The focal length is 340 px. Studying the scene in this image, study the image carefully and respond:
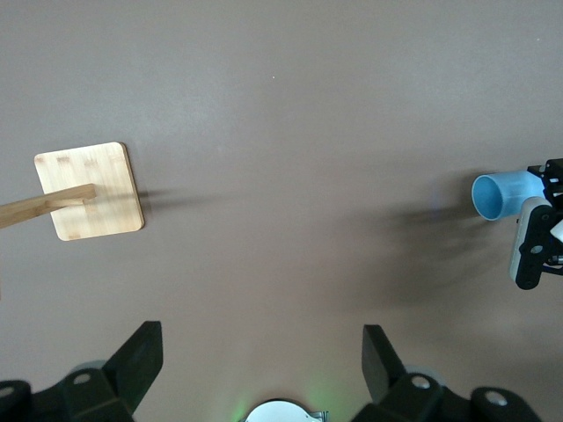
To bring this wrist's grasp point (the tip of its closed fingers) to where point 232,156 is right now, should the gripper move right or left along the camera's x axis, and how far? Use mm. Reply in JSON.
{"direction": "left", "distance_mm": 80}

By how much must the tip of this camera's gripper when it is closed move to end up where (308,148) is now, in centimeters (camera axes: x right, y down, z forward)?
(5.2, -17.8, 42.7)

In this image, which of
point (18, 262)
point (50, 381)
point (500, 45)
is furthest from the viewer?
point (50, 381)

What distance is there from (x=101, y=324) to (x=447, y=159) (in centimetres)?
72.8

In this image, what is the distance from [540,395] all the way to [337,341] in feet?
1.46

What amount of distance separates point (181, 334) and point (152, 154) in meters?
0.36

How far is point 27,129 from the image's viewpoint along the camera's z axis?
0.59 m

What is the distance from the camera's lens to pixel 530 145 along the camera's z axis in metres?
0.59

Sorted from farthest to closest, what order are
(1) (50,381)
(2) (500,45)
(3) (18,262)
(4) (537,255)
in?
(1) (50,381), (3) (18,262), (2) (500,45), (4) (537,255)

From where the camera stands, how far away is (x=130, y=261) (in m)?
0.64

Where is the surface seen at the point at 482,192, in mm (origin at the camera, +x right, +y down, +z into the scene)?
(333, -38, 569)

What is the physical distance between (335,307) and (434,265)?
0.666ft

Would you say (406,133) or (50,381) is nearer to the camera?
(406,133)

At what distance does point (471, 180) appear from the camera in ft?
1.98

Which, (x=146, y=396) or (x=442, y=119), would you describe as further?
(x=146, y=396)

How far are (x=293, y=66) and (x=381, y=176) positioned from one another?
0.24m

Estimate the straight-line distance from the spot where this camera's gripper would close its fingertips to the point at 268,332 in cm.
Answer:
54.1

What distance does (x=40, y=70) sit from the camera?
22.22 inches

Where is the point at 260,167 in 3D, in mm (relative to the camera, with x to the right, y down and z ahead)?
(-41, -83, 600)

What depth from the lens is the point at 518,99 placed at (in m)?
0.57

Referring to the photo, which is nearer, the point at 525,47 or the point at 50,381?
the point at 525,47

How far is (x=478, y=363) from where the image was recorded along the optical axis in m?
0.69

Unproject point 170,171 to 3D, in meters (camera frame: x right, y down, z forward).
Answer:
(-0.202, -0.076, 0.603)

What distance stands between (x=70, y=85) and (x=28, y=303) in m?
0.43

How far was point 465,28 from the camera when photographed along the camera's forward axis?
0.55 meters

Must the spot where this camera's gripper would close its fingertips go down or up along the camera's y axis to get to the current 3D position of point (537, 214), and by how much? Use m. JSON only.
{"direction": "up", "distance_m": 0.063}

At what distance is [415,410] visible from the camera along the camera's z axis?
0.09 m
